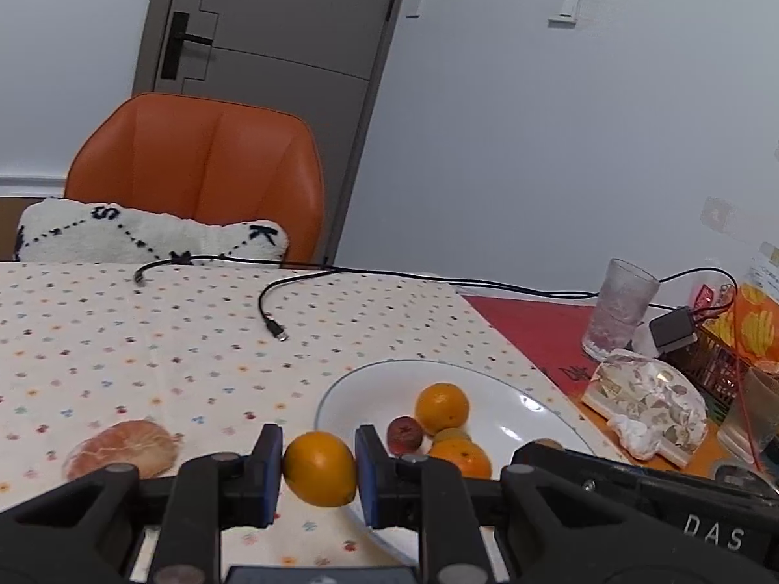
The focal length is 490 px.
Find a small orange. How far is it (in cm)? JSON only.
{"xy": [320, 468], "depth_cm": 14.0}
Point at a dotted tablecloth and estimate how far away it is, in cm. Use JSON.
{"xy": [2, 356], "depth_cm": 30.9}
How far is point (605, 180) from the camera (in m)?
0.882
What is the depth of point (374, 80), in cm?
168.2
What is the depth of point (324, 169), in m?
1.806
